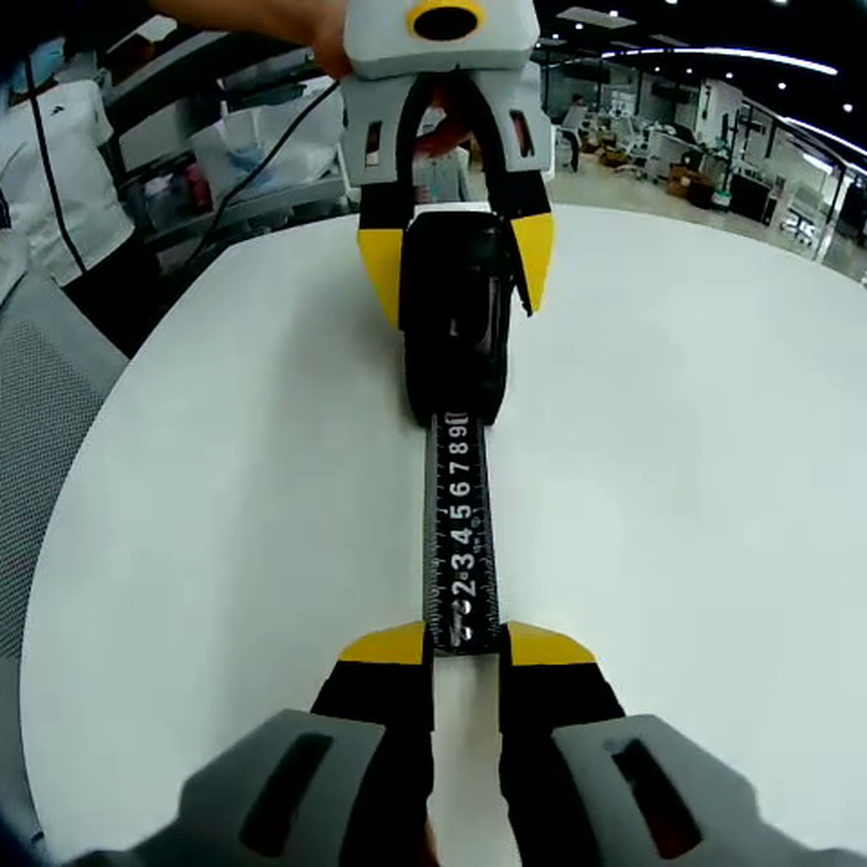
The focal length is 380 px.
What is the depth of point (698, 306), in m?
0.262
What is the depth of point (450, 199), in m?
0.775
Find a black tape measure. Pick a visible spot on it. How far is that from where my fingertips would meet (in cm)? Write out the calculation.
Where the fingertips would meet: at (484, 618), depth: about 12.5 cm
Black tape measure: at (463, 622), depth: about 11.2 cm
Forward = object depth - fingertip depth = 11.2 - 12.5 = -1.3 cm
Right of the fingertips: about -0.7 cm
Down from the fingertips: about -0.5 cm
Straight-line distance = sqrt(forward^2 + right^2 + down^2) = sqrt((-1.3)^2 + (-0.7)^2 + (-0.5)^2) = 1.6 cm
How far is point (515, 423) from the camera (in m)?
0.184
